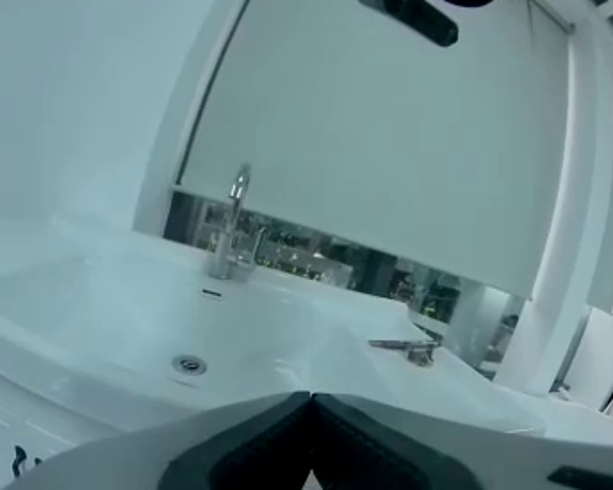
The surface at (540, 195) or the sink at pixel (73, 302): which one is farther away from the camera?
the surface at (540, 195)
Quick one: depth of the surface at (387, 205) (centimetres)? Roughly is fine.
87 centimetres
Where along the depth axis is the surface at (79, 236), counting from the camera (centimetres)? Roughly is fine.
54 centimetres
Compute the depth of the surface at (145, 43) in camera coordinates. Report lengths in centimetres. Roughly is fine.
57 centimetres
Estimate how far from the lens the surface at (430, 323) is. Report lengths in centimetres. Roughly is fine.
147 centimetres
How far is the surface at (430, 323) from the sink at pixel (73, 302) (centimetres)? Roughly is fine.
161 centimetres
